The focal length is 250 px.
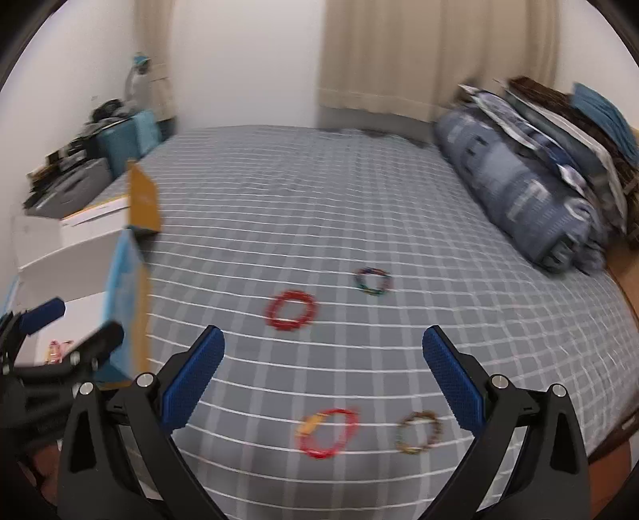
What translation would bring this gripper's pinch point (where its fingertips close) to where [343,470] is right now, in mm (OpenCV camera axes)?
(17, 188, 62)

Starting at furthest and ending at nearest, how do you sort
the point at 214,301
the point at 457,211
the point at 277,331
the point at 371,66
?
the point at 371,66, the point at 457,211, the point at 214,301, the point at 277,331

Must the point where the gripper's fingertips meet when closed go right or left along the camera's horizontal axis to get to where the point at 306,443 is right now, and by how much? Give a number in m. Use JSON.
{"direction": "left", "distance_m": 0.023}

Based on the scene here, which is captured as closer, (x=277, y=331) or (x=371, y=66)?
(x=277, y=331)

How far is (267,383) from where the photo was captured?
0.892 ft

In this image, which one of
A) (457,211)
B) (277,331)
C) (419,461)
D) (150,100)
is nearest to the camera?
(419,461)

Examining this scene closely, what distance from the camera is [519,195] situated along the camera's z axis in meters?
0.493

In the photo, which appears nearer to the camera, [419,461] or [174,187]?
[419,461]

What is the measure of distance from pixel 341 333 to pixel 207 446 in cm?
23.7

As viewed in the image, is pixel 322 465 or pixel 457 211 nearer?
pixel 322 465

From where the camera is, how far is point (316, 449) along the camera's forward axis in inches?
8.33

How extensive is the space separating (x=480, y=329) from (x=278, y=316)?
33.0 cm

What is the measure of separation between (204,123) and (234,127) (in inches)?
8.65

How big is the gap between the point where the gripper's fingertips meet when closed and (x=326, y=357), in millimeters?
200

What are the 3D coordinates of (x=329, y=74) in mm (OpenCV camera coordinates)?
(13, -804, 845)

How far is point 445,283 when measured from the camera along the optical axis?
0.423 meters

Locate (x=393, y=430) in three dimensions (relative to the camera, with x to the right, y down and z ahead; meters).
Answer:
(0.079, 0.200, 0.232)

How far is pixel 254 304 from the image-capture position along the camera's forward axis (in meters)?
0.364

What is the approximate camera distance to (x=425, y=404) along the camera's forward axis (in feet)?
0.845

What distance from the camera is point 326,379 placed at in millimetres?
284

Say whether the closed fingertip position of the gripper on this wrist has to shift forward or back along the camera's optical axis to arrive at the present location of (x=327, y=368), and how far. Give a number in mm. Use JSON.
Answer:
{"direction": "forward", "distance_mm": 167}

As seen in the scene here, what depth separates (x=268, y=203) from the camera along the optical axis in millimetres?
625

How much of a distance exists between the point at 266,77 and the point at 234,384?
1.246 m

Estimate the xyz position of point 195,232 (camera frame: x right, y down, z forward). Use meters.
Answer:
(-0.301, -0.065, 0.504)

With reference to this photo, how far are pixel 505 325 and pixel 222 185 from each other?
82.6cm

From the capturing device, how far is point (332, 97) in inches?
35.46

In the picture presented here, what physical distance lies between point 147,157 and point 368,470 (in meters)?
1.356
